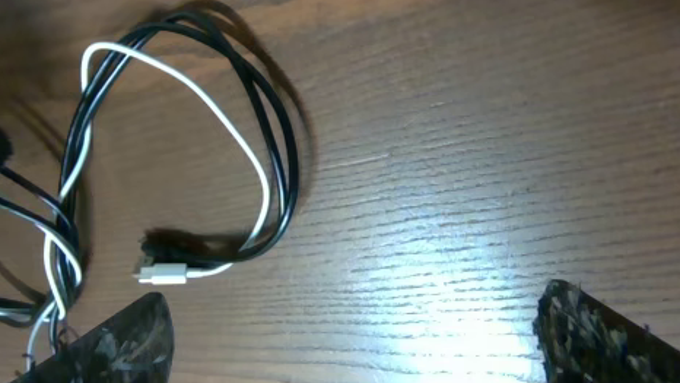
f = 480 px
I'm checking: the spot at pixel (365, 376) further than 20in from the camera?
no
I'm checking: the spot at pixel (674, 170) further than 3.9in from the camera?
yes
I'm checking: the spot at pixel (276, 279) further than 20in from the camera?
no
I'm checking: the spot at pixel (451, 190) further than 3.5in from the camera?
yes
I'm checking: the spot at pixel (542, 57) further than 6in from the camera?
yes
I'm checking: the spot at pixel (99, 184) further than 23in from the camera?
no
